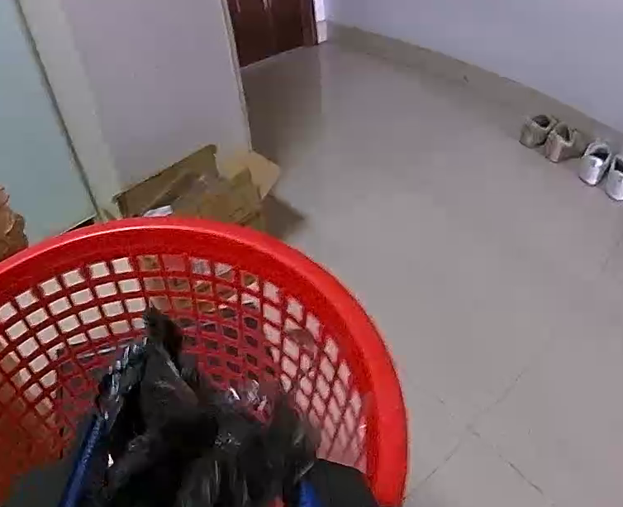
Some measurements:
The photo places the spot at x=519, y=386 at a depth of 903 mm.
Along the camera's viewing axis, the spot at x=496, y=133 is 1571 mm out.
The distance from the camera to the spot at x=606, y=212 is 1279 mm.
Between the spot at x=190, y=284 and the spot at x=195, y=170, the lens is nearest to the spot at x=190, y=284.
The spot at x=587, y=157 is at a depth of 1367 mm.
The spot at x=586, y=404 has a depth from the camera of 864 mm.
